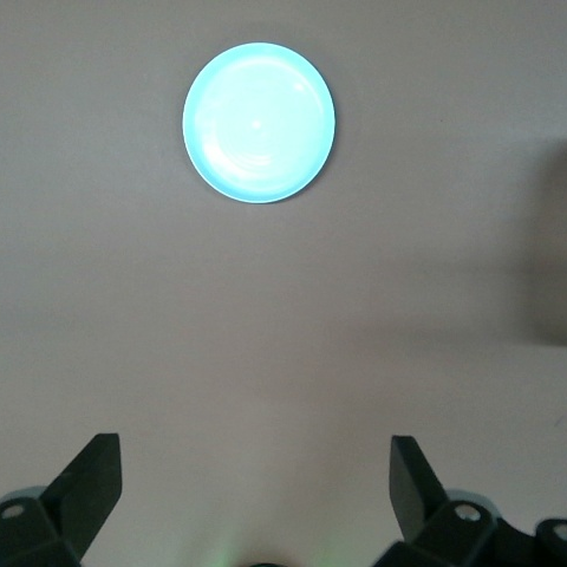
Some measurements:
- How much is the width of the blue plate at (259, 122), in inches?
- 7 inches
